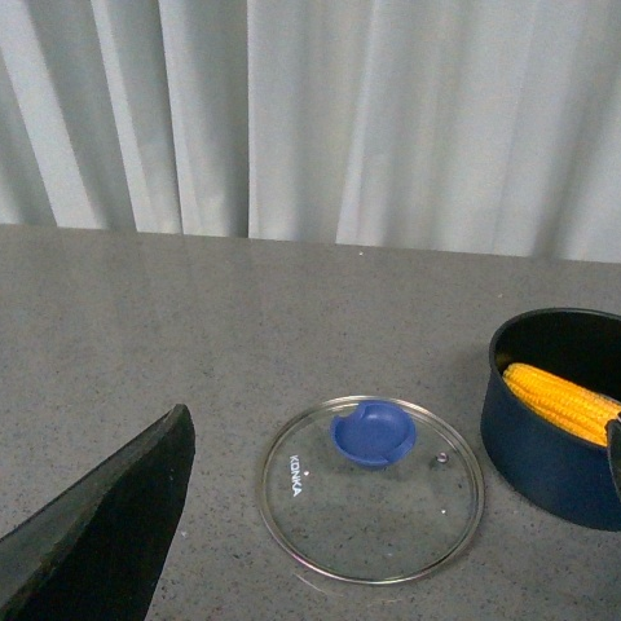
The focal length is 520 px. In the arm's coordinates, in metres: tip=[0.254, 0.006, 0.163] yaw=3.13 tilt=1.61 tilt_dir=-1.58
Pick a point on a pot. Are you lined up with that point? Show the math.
Pot: pixel (556, 446)
Where the gripper would land if lowered vertically: below the image
Error right in the image: about 0.131 m
Error up in the image: about 0.174 m
Image right, in the arm's axes = (cos(yaw), sin(yaw)) = (cos(3.13), sin(3.13)) = (-1.000, 0.012)
Image up, in the arm's axes = (-sin(yaw), cos(yaw)) = (-0.012, -1.000)
Move = error right * image right + error up * image up = 0.131 * (-1.000, 0.012) + 0.174 * (-0.012, -1.000) = (-0.133, -0.172) m
Goal = tip + move = (0.254, 0.006) + (-0.133, -0.172) = (0.121, -0.166) m
Distance to move = sqrt((-0.133)^2 + (-0.172)^2) = 0.217 m
Lined up (within 0.02 m)? 0.217 >= 0.02, so no
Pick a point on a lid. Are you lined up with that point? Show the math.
Lid: pixel (370, 488)
Where the gripper would land if lowered vertically: below the image
Error right in the image: about 0.016 m
Error up in the image: about 0.199 m
Image right, in the arm's axes = (cos(yaw), sin(yaw)) = (cos(3.13), sin(3.13)) = (-1.000, 0.012)
Image up, in the arm's axes = (-sin(yaw), cos(yaw)) = (-0.012, -1.000)
Move = error right * image right + error up * image up = 0.016 * (-1.000, 0.012) + 0.199 * (-0.012, -1.000) = (-0.018, -0.199) m
Goal = tip + move = (0.254, 0.006) + (-0.018, -0.199) = (0.236, -0.193) m
Distance to move = sqrt((-0.018)^2 + (-0.199)^2) = 0.200 m
Lined up (within 0.02 m)? 0.200 >= 0.02, so no
